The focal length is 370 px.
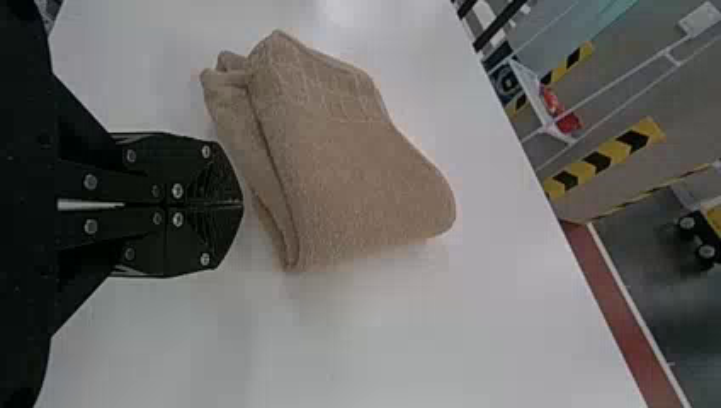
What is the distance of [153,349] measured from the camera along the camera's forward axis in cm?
20.7

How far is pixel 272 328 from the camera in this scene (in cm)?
24.9

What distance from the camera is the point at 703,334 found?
308.9 cm

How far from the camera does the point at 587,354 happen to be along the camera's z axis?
1.372 ft

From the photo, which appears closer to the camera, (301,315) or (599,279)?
(301,315)

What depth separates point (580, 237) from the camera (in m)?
2.704

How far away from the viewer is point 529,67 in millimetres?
2398

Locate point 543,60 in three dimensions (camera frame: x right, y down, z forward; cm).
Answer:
(112.8, -90.6, 233.5)

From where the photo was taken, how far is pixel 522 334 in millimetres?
378

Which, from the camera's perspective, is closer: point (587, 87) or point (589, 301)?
point (589, 301)

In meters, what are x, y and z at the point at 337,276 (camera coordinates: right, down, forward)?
(-0.023, 0.059, 0.297)

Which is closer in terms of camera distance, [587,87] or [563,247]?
[563,247]

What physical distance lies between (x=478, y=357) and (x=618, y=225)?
12.124 ft

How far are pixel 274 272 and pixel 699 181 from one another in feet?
23.438

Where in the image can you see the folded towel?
(349,170)

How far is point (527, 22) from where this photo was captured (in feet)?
8.129

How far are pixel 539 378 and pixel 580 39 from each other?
2404mm

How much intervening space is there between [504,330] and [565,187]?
208.4 cm
